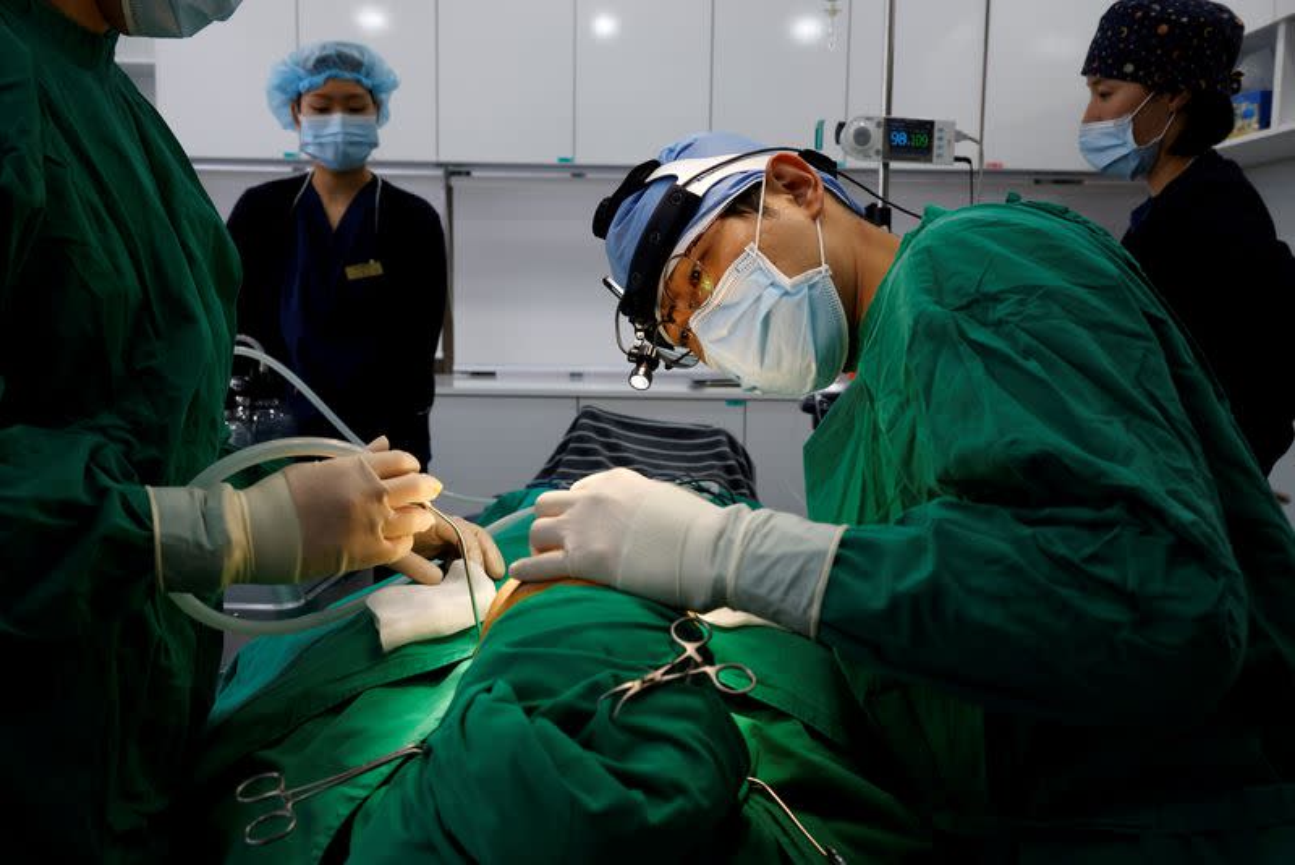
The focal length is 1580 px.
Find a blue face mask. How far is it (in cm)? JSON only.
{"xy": [774, 324], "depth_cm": 135.3}
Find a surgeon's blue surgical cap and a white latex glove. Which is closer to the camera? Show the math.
Surgeon's blue surgical cap: at (708, 208), depth ≈ 134.8 cm
White latex glove: at (682, 549), depth ≈ 111.8 cm
Compare the depths: 111.8 < 134.8
Closer: white latex glove
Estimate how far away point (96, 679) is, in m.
1.049
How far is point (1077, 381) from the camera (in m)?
1.012
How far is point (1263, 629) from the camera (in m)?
1.066
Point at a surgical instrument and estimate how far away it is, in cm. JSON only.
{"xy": [295, 796], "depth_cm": 110.0}
